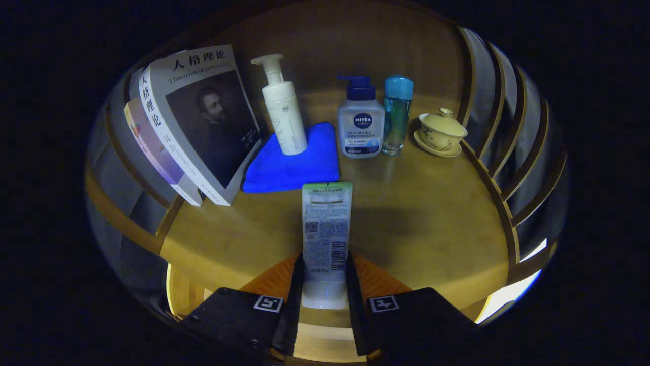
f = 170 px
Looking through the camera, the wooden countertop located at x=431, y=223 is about 6.2 inches away.
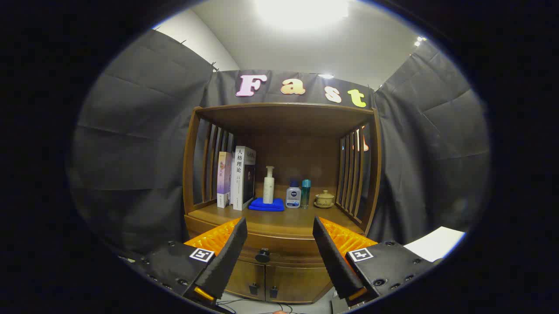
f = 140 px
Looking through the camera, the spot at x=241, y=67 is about 95.3 inches away.
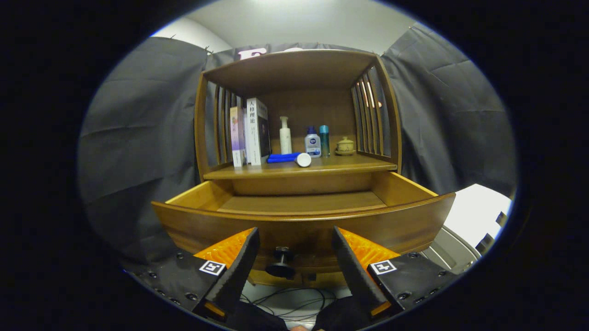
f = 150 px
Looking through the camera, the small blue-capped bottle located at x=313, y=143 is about 22.0 inches away.
